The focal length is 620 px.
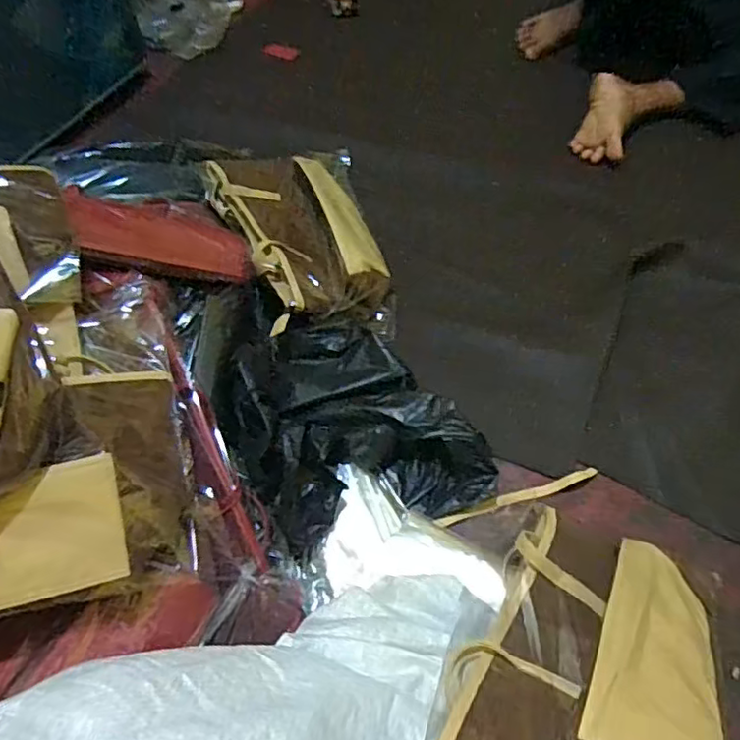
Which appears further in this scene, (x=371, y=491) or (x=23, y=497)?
(x=371, y=491)

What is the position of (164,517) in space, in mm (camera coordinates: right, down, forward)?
(-184, 132, 559)

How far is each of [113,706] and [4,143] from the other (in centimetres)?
98.4

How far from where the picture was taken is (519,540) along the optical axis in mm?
665

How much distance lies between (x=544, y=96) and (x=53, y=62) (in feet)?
3.120

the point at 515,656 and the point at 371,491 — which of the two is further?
the point at 371,491

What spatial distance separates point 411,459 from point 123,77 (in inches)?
40.16

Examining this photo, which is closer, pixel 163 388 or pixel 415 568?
pixel 163 388

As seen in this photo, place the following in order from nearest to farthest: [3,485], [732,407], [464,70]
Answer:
[3,485]
[732,407]
[464,70]

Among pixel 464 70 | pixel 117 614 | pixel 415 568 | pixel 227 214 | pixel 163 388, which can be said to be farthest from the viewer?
pixel 464 70

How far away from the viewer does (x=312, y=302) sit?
85.5 centimetres

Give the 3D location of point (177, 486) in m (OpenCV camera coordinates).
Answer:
(-0.179, 0.109, 0.582)

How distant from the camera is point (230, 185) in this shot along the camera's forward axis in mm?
1047

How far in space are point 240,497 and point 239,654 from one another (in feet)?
0.611

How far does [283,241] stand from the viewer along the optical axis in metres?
0.934

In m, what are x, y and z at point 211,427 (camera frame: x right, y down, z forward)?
(-0.175, 0.064, 0.691)

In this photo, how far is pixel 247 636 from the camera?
0.625 m

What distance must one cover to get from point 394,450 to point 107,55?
3.278ft

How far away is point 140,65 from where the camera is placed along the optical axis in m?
1.306

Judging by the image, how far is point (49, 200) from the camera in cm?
70.7

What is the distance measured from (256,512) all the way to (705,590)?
19.69 inches

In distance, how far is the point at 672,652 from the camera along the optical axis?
518 millimetres

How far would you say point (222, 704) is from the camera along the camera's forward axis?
46.9 centimetres
